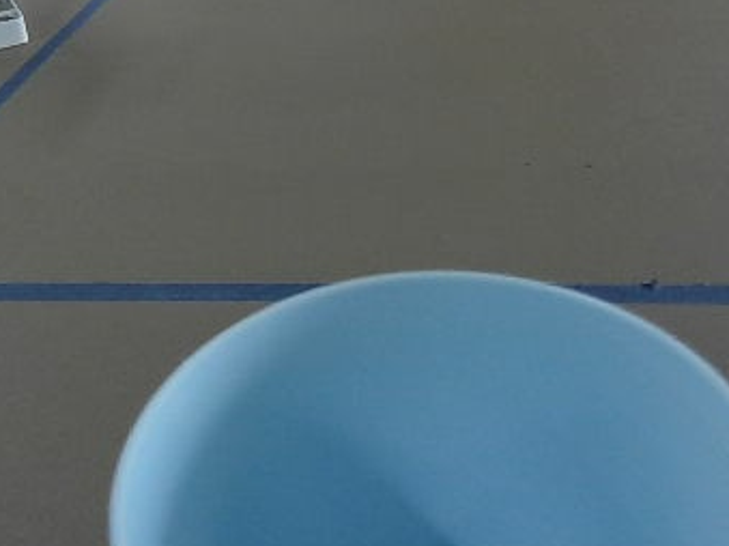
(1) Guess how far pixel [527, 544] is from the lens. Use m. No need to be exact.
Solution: 0.17 m
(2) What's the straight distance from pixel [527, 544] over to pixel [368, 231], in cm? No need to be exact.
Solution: 18 cm
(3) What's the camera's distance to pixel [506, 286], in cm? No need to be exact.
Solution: 15 cm
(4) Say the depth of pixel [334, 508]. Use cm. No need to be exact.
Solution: 16 cm
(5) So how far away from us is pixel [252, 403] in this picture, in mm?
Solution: 147 mm
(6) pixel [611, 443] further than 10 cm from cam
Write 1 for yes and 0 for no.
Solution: 1
